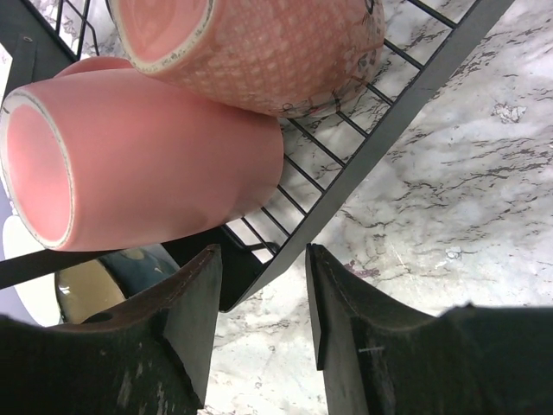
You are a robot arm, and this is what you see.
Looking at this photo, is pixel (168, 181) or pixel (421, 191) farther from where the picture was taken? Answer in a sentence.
Comparing pixel (168, 181) with pixel (421, 191), the object at greater depth is pixel (421, 191).
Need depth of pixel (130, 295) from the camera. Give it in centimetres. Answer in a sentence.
From the look of it, pixel (130, 295) is 23.4 cm from the camera.
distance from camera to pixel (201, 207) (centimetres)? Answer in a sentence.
Looking through the camera, pixel (201, 207) is about 14.5 cm away.
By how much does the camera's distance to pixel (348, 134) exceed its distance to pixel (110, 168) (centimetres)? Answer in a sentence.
Pixel (348, 134) sits deeper in the scene than pixel (110, 168), by 7.6 cm.
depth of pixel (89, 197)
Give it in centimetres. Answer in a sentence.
Pixel (89, 197) lies at roughly 10.9 cm from the camera.
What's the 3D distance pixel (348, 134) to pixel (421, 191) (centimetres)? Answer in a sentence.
Pixel (348, 134) and pixel (421, 191) sit about 4.9 cm from each other.
